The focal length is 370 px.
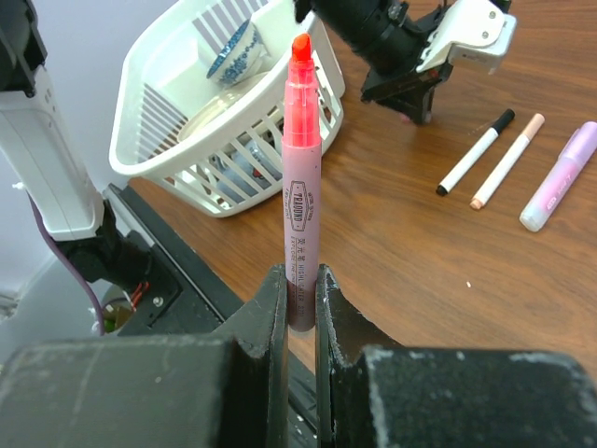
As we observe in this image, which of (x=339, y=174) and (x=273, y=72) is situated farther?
(x=339, y=174)

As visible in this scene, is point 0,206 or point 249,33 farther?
point 0,206

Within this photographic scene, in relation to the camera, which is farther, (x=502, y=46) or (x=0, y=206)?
(x=0, y=206)

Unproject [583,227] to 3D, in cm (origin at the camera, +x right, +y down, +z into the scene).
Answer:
(24.5, -0.2, 32.1)

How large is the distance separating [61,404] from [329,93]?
49.6cm

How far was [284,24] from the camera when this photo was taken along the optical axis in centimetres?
60.8

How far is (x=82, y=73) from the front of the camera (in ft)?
2.128

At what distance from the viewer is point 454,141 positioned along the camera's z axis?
1.396 ft

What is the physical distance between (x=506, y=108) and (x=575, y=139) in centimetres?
9.3

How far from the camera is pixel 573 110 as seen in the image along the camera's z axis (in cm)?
37.5

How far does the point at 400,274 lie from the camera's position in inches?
15.00

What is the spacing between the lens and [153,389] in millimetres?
32

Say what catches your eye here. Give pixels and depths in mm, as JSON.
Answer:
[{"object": "pink pen", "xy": [298, 178], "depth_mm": 102}]

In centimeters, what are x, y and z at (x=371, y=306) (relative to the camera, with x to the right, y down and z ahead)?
(6.8, 7.9, 38.0)

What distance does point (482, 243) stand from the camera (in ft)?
1.168

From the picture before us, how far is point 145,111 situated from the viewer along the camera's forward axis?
0.578 meters

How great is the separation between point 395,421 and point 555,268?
1.165 ft

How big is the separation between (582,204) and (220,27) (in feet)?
2.063
